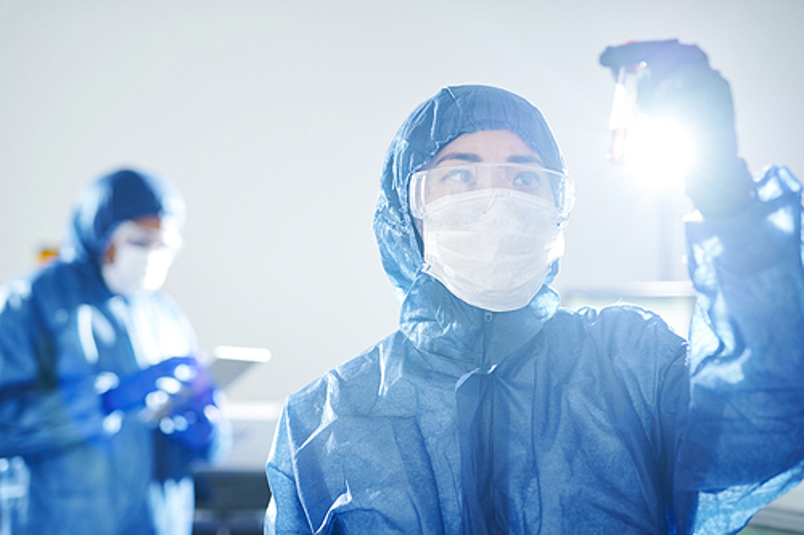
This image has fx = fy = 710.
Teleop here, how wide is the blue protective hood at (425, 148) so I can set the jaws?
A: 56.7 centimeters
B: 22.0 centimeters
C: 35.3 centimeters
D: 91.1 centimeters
B: 22.0 centimeters
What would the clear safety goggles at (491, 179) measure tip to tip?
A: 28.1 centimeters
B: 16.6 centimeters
B: 16.6 centimeters
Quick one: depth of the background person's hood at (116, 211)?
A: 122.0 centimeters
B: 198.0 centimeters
A: 122.0 centimeters
